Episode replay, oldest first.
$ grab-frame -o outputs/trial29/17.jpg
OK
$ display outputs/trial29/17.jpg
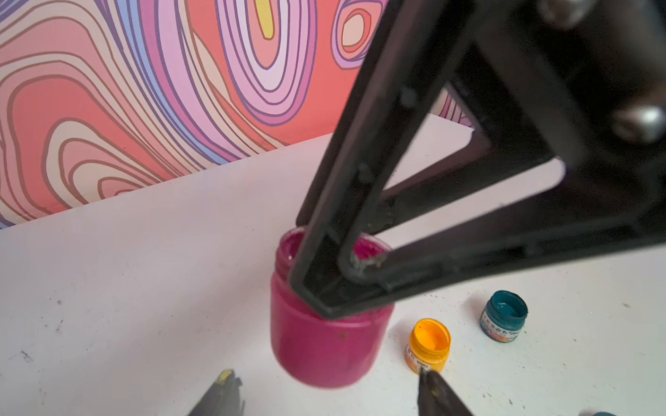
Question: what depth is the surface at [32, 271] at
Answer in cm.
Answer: 32.7

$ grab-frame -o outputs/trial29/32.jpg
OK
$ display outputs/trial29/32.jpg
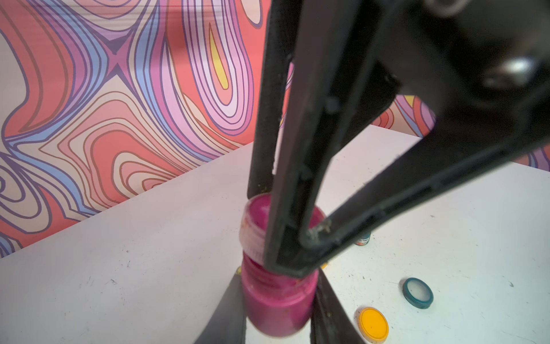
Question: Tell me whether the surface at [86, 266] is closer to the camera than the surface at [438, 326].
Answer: no

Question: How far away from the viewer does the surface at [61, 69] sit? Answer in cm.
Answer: 34.9

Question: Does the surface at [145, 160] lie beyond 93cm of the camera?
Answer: no

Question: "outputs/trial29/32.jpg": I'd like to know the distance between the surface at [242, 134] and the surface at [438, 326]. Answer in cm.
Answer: 59.9

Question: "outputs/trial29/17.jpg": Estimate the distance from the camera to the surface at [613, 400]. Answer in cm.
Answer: 26.1

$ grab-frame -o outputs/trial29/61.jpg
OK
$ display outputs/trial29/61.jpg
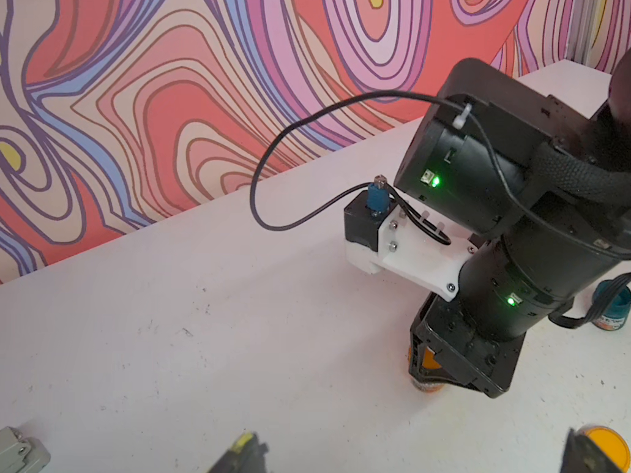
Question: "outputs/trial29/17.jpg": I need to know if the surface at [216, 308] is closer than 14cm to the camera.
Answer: no

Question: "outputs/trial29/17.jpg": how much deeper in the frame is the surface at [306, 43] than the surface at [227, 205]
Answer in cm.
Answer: 12.7

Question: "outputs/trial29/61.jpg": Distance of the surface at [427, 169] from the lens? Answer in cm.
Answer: 18.4

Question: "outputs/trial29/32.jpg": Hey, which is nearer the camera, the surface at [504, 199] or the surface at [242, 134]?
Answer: surface at [504, 199]

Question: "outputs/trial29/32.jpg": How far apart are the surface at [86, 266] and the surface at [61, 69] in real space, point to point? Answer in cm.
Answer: 33.3

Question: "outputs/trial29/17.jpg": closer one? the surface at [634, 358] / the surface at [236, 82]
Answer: surface at [634, 358]

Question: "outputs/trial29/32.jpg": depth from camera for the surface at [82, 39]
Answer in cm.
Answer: 35.3

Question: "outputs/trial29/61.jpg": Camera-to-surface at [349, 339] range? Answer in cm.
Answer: 40.1

